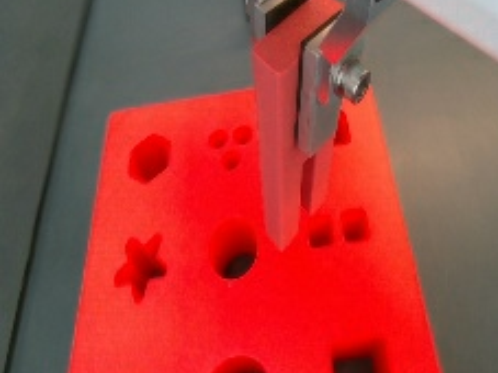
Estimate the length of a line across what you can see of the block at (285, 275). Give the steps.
Actual size ≈ 22.9 cm
Edge pixels: (84, 275), (415, 275)
Apparent size = 415 - 84 = 331 px
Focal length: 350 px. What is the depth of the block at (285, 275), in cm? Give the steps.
Depth = focal length × actual size / apparent size = 350 × 22.9 / 331 = 24.2 cm
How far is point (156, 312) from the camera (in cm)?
22.8
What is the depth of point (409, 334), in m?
0.212
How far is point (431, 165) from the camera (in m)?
0.316
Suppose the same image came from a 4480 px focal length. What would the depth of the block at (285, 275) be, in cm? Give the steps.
Depth = focal length × actual size / apparent size = 4480 × 22.9 / 331 = 309.9 cm
